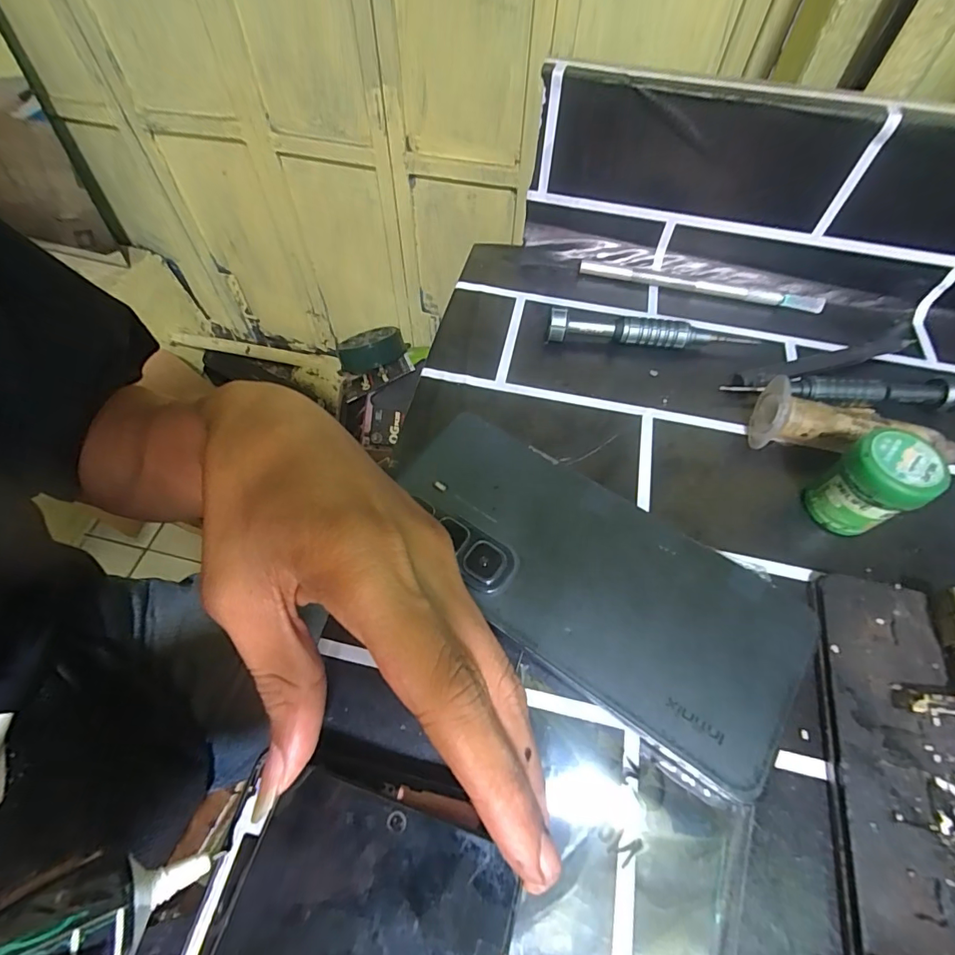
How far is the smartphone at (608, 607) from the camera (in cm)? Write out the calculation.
Edges: (399, 478), (788, 713)
Actual size across the view ≈ 17.9 cm
Size in the image = sqrt((788 - 399)^2 + (713 - 478)^2) = 454 px
Focal length ≈ 470 px
Depth = focal length * actual size / size in the image = 470 * 17.9 / 454 = 18.5 cm
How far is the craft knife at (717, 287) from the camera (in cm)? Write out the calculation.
Edges: (578, 267), (825, 307)
Actual size across the view ≈ 14.8 cm
Size in the image = sqrt((825 - 578)^2 + (307 - 267)^2) = 250 px
Depth = focal length * actual size / size in the image = 470 * 14.8 / 250 = 27.8 cm
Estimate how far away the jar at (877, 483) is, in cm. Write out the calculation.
Edges: (808, 514), (936, 450)
Actual size across the view ≈ 5.9 cm
Size in the image = sqrt((936 - 808)^2 + (514 - 450)^2) = 143 px
Depth = focal length * actual size / size in the image = 470 * 5.9 / 143 = 19.4 cm
